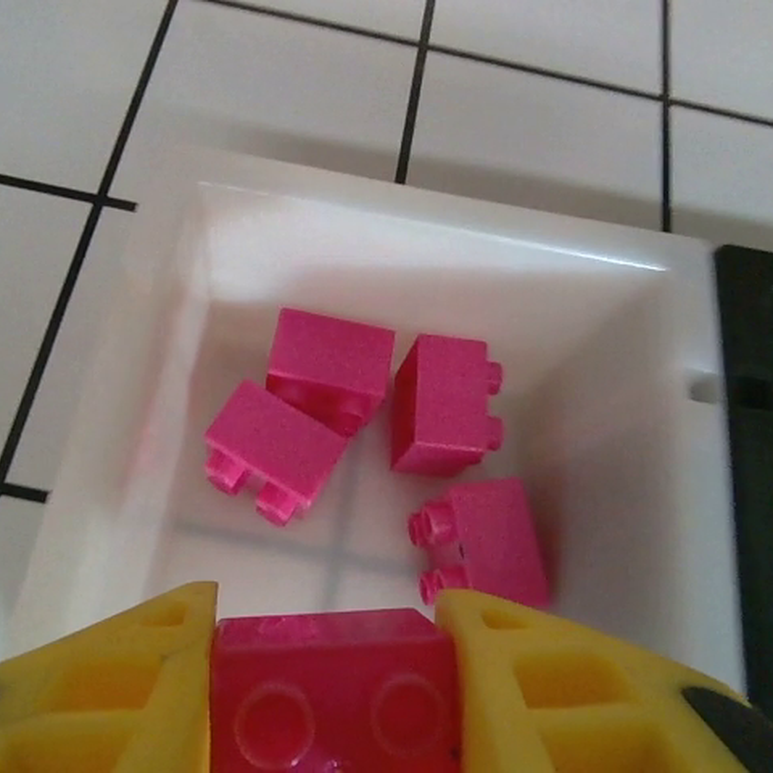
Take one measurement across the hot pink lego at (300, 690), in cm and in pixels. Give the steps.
Real span ~ 2.9 cm
Endpoints: (211, 690), (456, 690)
Apparent span = 456 - 211 = 245 px
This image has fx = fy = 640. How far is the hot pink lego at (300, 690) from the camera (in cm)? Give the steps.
Depth = focal length * real span / apparent span = 640 * 2.9 / 245 = 7.6 cm
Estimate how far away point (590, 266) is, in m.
0.135
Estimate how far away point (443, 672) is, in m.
0.076
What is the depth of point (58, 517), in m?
0.108
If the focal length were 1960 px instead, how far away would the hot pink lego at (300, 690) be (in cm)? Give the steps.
Depth = focal length * real span / apparent span = 1960 * 2.9 / 245 = 23.2 cm
